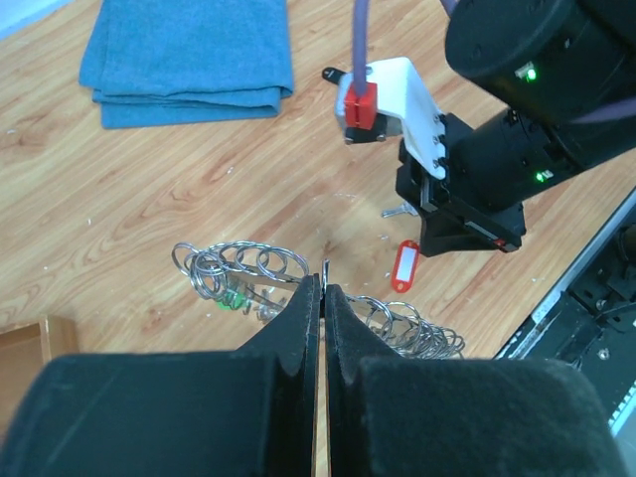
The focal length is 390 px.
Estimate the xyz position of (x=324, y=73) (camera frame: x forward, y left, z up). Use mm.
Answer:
(506, 0, 221)

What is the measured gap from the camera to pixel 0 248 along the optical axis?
415mm

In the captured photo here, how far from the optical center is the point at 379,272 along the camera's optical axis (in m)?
0.424

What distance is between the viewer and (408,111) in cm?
21.5

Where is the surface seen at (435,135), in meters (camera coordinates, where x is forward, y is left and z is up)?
(0.243, -0.070, 0.067)

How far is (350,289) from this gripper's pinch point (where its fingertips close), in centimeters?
27.1

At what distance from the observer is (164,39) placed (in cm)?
49.2

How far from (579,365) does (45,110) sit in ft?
2.221

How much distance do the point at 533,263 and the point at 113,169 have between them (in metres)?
0.495

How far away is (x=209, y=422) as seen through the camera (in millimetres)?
31

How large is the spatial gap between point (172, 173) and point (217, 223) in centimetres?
8.4

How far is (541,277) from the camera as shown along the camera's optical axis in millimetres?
431

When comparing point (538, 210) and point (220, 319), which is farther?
point (538, 210)

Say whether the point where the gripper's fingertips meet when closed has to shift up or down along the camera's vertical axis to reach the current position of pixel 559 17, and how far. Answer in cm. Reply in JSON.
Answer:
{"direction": "up", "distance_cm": 9.7}

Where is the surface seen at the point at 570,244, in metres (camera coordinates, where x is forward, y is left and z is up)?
(0.445, -0.286, -0.003)

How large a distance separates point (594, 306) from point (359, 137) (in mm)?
356

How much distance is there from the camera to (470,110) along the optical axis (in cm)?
50.0

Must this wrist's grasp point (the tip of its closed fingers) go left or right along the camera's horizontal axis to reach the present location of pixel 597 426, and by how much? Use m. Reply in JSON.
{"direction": "right", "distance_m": 0.023}

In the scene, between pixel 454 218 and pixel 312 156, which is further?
pixel 312 156

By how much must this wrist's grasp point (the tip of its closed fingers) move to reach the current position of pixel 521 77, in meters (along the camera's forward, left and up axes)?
(0.003, -0.079, 0.084)

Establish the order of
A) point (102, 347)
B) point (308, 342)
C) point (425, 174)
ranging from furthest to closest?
point (102, 347) → point (425, 174) → point (308, 342)

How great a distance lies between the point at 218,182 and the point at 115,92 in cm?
16.6

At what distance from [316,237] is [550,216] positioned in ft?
0.913

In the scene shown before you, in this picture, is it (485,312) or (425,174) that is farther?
(485,312)

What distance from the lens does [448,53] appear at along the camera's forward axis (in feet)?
0.562

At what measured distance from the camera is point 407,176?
0.814 feet

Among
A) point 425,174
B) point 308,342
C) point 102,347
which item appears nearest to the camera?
point 308,342
